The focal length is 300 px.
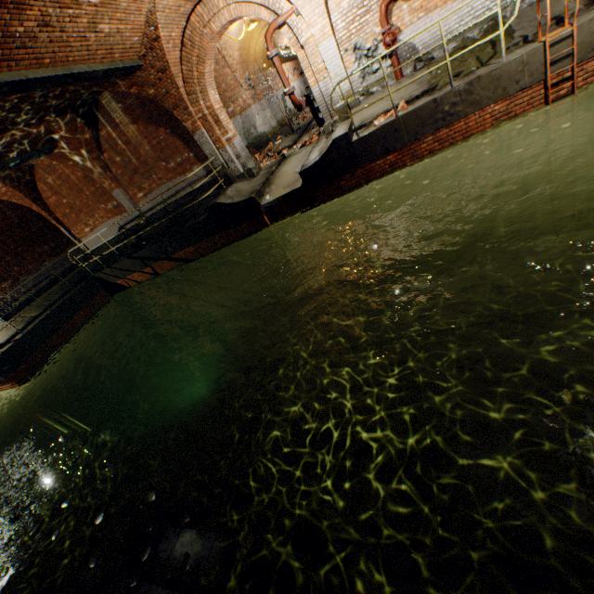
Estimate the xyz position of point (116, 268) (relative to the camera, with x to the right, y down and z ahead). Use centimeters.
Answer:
(-774, -121, 1274)

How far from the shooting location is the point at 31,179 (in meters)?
13.1

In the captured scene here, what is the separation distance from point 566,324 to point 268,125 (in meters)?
15.1

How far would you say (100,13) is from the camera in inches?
239

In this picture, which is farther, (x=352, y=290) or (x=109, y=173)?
(x=109, y=173)

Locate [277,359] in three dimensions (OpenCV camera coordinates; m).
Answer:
(-0.69, 2.28, 10.80)

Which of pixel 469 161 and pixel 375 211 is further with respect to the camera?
pixel 375 211

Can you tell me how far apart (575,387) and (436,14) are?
9413 mm

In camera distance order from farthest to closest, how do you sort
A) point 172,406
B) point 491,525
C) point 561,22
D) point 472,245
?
point 172,406
point 472,245
point 561,22
point 491,525

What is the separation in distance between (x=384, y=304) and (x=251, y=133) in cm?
1141

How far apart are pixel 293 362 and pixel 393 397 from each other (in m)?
3.78

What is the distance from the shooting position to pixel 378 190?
8.52 meters

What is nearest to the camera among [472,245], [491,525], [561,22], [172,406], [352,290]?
[491,525]

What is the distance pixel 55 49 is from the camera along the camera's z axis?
591 centimetres

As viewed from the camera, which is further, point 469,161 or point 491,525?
point 469,161

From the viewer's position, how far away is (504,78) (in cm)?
639

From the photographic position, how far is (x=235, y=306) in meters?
12.9

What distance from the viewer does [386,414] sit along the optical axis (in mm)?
7512

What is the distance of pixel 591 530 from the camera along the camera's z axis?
4.49 metres

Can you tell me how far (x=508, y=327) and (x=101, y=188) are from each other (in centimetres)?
1592

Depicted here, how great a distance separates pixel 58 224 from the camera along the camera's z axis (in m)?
14.6

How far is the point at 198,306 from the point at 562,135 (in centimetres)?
1315

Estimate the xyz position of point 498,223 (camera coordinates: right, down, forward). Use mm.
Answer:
(5735, -2096, 8438)
